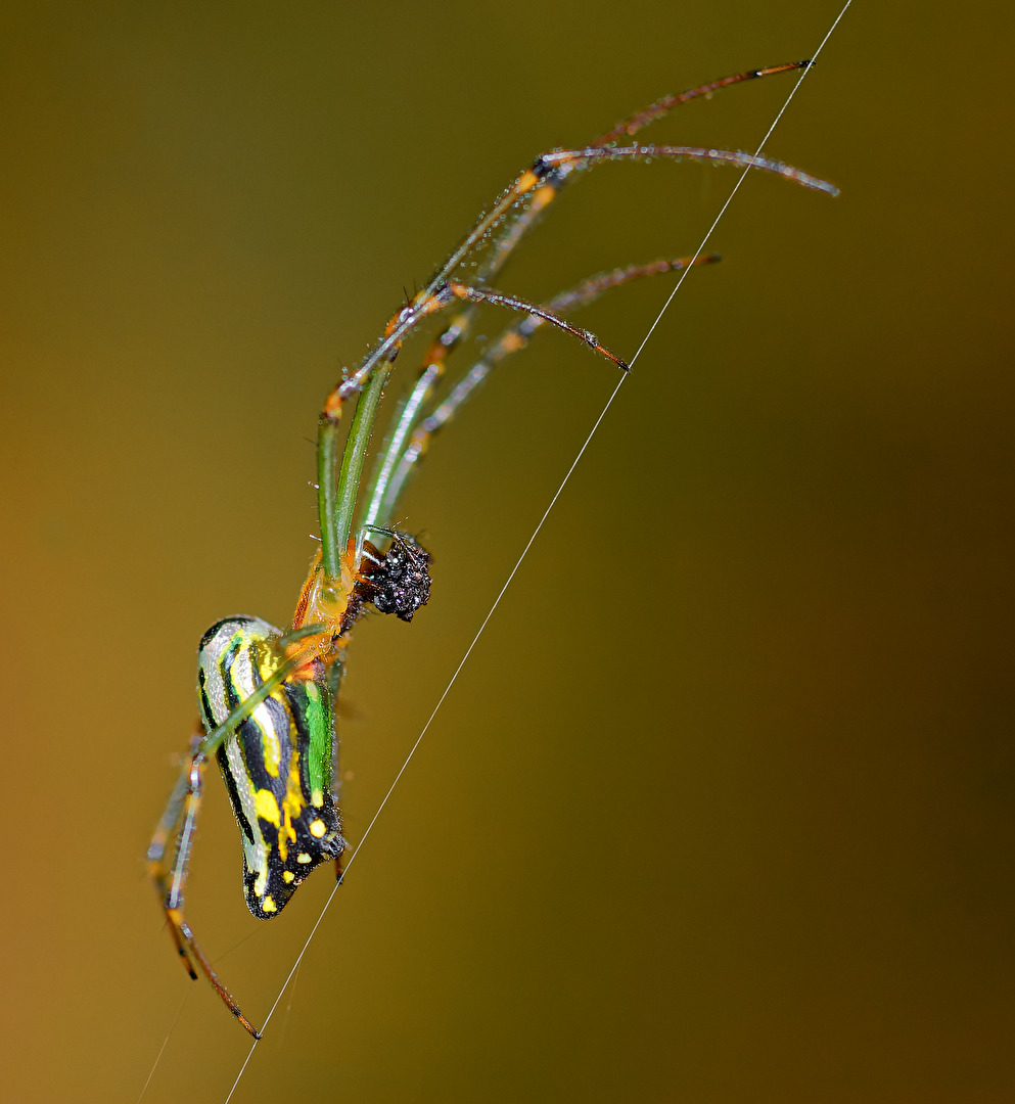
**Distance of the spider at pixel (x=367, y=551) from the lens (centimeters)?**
3.5 cm

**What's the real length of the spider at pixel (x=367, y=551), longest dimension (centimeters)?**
2.6 cm

